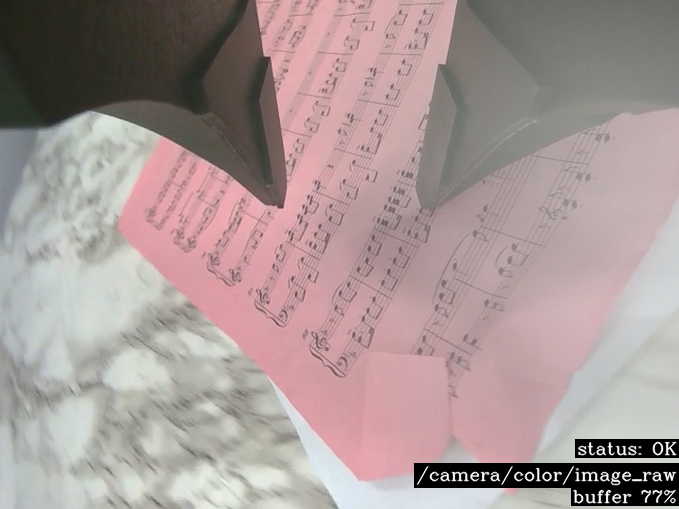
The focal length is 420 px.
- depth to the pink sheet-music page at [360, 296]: 6.1 inches
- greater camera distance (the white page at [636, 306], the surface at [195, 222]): the surface at [195, 222]
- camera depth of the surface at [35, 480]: 10.9 inches
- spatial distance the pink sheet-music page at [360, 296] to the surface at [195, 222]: 5.0 inches
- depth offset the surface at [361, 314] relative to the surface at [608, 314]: 1.7 inches
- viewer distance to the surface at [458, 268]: 5.3 inches
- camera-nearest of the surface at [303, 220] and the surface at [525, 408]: the surface at [525, 408]
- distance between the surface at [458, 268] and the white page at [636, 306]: 1.9 inches
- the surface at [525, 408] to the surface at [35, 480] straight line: 12.6 inches
